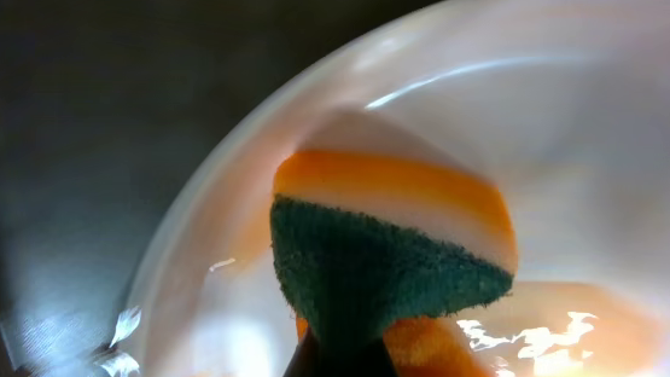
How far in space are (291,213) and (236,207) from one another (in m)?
0.017

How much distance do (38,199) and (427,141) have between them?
0.094 metres

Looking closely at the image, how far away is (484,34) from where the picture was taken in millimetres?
86

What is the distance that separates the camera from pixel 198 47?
0.087 metres

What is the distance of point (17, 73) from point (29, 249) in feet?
0.139

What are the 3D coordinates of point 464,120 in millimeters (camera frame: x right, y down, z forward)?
(30, -16, 91)

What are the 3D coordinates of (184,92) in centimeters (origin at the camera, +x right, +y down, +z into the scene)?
(-3.4, -2.2, 9.0)

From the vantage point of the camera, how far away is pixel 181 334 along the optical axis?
0.343ft

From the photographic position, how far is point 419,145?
0.093m

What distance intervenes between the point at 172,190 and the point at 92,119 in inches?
0.92

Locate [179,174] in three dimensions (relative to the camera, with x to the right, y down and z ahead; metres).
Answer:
(-0.037, -0.003, 0.094)

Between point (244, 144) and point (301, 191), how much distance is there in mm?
18

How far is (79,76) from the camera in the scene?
88mm

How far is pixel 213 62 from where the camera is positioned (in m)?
0.088

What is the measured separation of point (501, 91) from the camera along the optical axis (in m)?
0.089

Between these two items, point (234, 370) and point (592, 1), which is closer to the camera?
point (592, 1)

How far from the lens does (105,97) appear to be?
0.293ft

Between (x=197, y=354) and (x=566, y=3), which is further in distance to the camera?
(x=197, y=354)

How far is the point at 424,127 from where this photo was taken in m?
0.092

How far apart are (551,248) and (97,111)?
116 millimetres
